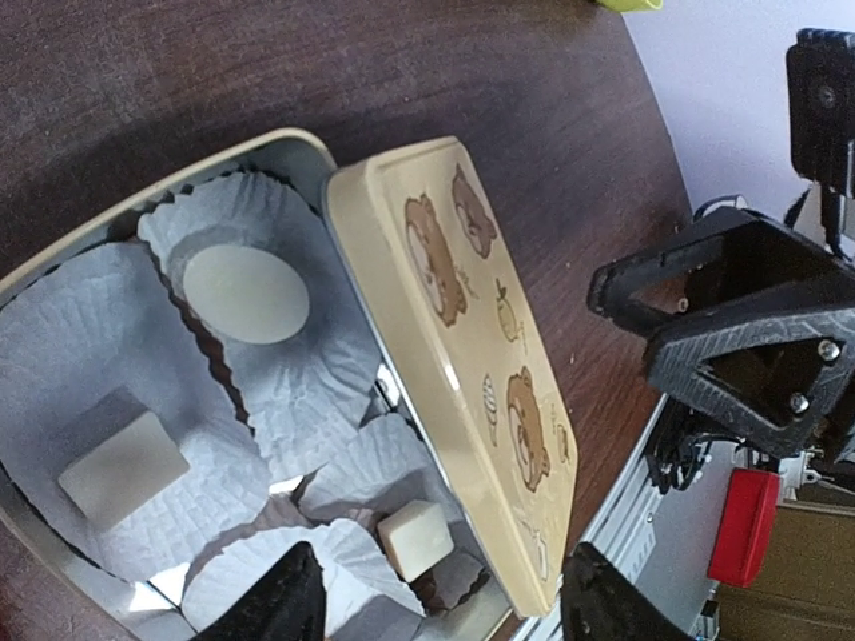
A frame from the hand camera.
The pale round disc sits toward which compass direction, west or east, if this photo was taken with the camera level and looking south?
East
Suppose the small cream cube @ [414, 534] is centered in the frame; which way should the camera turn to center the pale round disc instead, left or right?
Left
